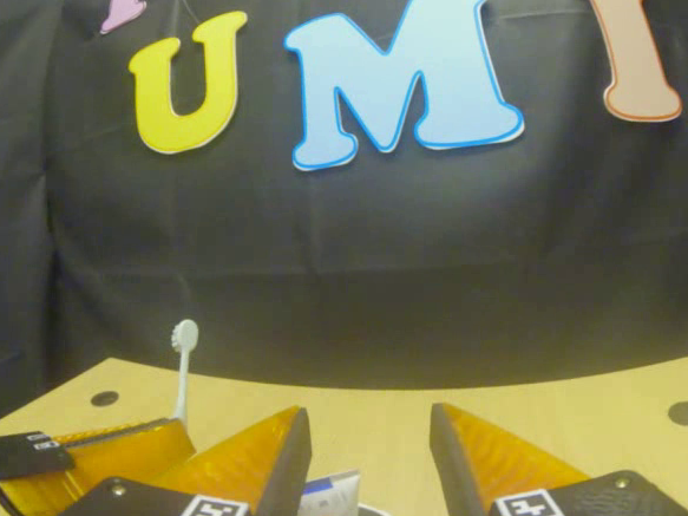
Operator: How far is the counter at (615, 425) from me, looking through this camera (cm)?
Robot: 30.5 centimeters
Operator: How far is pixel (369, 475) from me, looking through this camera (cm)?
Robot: 32.7 centimeters
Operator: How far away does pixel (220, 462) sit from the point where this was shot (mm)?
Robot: 97 millimeters
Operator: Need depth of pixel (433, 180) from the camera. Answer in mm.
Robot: 488 millimeters
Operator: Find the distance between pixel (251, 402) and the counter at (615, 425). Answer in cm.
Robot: 47.2 centimeters
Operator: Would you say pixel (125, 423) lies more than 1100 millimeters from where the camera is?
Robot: no
